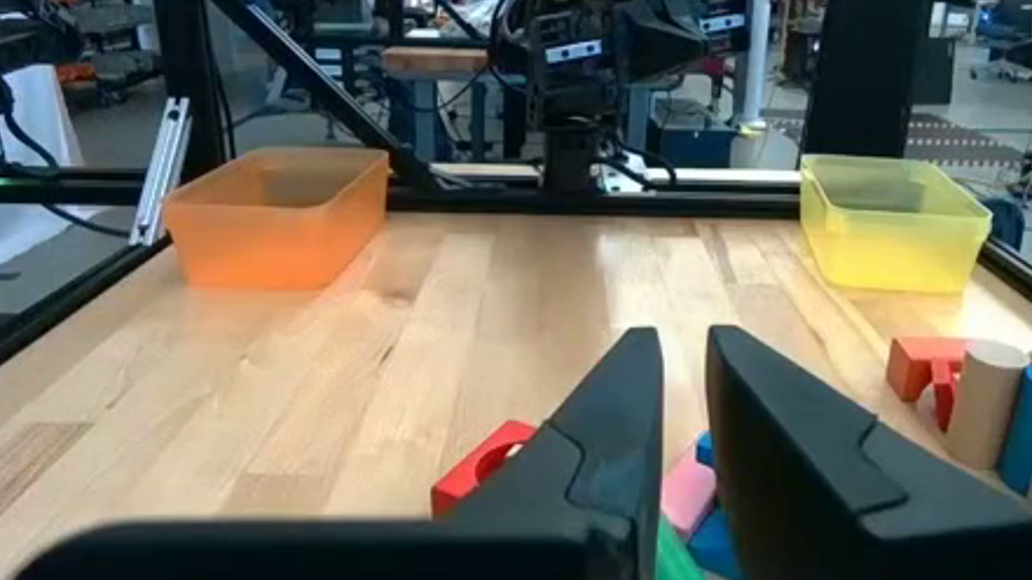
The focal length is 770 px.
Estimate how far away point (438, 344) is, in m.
0.50
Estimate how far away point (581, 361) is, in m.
0.49
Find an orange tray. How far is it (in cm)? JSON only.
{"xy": [277, 218], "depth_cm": 55.1}
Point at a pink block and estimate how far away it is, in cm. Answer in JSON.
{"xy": [691, 478], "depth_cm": 36.2}
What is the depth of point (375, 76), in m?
2.10
